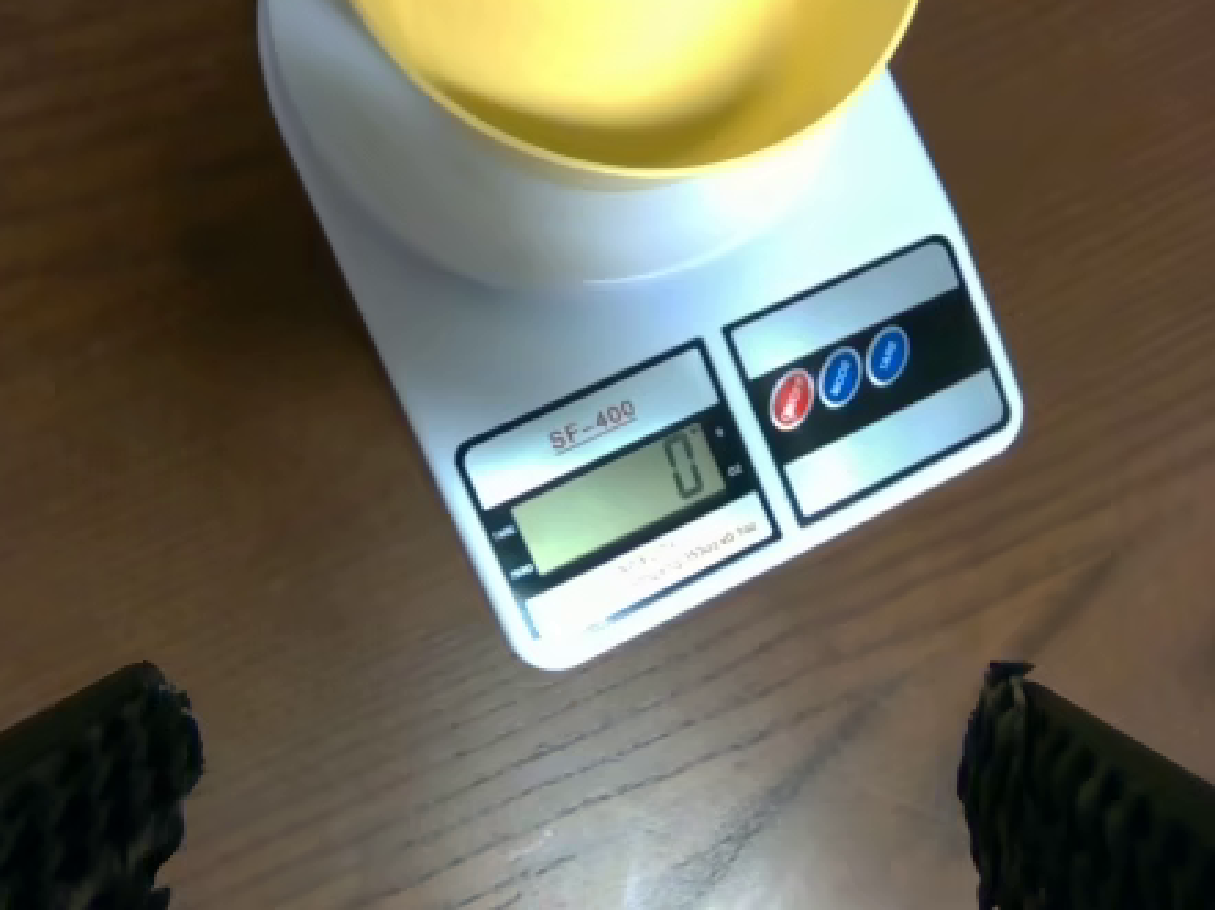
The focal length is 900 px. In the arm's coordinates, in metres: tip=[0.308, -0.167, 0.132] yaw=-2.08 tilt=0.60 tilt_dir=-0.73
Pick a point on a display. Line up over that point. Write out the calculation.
Display: at (611, 493)
Spot straight below the gripper: (508, 617)
Gap right in the image ≈ 0.024 m
Gap up in the image ≈ 0.031 m
Image right, in the arm's axes = (cos(yaw), sin(yaw)) = (cos(-2.08), sin(-2.08)) = (-0.487, -0.873)
Image up, in the arm's axes = (-sin(yaw), cos(yaw)) = (0.873, -0.487)
Move = gap right × image right + gap up × image up = 0.024 × (-0.487, -0.873) + 0.031 × (0.873, -0.487) = (0.015, -0.036) m
Target = tip + move = (0.308, -0.167) + (0.015, -0.036) = (0.323, -0.203) m
Length of the move = √(0.015² + (-0.036)²) = 0.039 m
Lined up to begin with (within 0.02 m)? 0.039 ≥ 0.02, so no
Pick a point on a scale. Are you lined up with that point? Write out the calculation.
Scale: at (377, 248)
Spot straight below the gripper: (508, 617)
Gap right in the image ≈ -0.035 m
Gap up in the image ≈ 0.087 m
Image right, in the arm's axes = (cos(yaw), sin(yaw)) = (cos(-2.08), sin(-2.08)) = (-0.487, -0.873)
Image up, in the arm's axes = (-sin(yaw), cos(yaw)) = (0.873, -0.487)
Move = gap right × image right + gap up × image up = -0.035 × (-0.487, -0.873) + 0.087 × (0.873, -0.487) = (0.093, -0.012) m
Target = tip + move = (0.308, -0.167) + (0.093, -0.012) = (0.401, -0.179) m
Length of the move = √(0.093² + (-0.012)²) = 0.094 m
Lined up (within 0.02 m)? 0.094 ≥ 0.02, so no
